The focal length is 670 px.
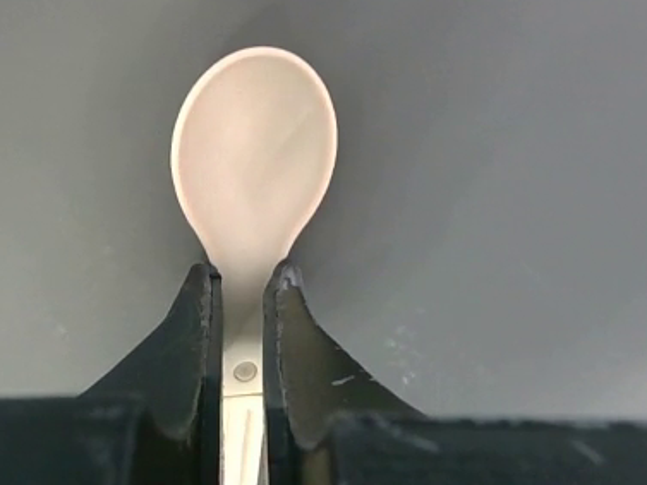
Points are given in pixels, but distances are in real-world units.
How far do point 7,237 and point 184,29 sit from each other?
0.202 ft

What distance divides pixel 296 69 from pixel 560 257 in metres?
0.072

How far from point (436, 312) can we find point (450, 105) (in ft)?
0.153

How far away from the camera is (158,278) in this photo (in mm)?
150

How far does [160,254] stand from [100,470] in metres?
0.119

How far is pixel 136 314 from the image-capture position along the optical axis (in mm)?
152

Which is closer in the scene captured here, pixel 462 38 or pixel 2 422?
pixel 2 422

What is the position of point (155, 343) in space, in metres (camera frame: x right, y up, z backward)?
(-0.025, -0.015, -0.098)

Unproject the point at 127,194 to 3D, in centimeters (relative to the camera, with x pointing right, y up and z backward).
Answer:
(-4.3, 1.1, -14.3)

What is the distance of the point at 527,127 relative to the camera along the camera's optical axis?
145 mm

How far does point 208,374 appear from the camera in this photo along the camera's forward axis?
89 millimetres

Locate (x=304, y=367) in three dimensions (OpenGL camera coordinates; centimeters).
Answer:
(-0.3, -1.6, -9.0)

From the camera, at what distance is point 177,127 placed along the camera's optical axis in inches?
5.19

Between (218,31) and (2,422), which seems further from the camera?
(218,31)

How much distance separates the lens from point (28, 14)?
0.426 feet

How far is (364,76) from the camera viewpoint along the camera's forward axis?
139 millimetres

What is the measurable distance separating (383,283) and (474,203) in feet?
0.087

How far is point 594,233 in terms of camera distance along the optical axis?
153 millimetres

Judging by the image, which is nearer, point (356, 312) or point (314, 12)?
point (314, 12)

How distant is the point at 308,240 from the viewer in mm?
149

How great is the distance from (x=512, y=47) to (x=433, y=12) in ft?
0.058

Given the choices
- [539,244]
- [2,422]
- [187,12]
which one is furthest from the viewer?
[539,244]

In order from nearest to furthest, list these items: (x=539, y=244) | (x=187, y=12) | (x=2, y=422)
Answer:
(x=2, y=422) → (x=187, y=12) → (x=539, y=244)
